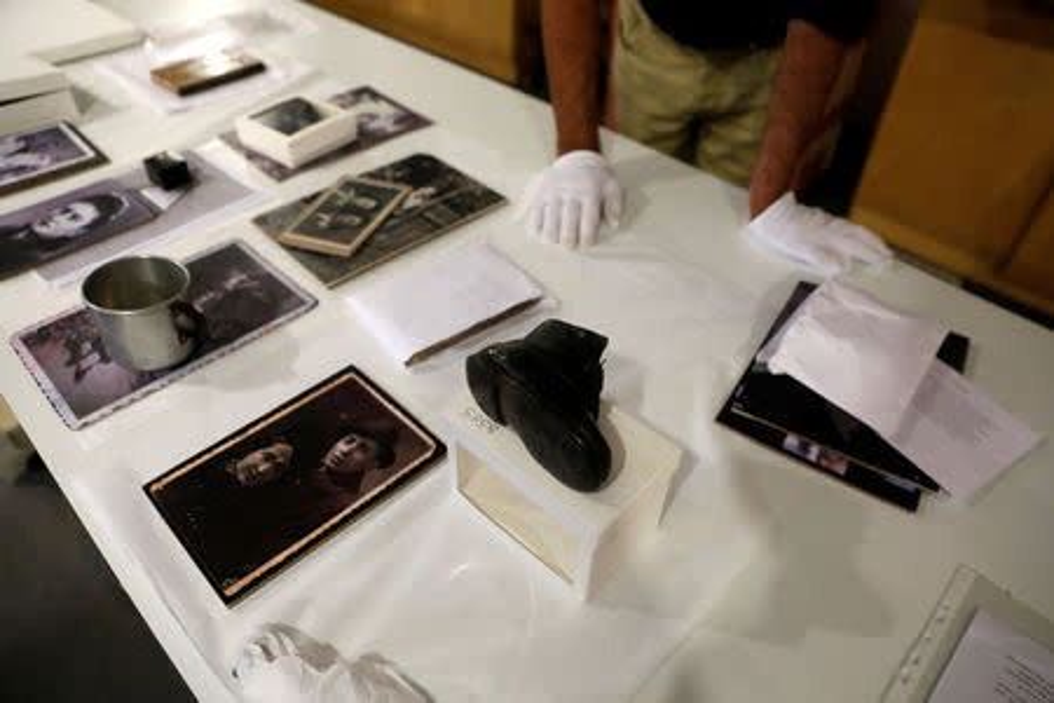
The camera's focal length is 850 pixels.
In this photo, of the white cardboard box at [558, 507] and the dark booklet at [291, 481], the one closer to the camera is the white cardboard box.
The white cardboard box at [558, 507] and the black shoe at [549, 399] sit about 2.6 in from each other.
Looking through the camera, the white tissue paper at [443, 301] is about 29.3 in away.
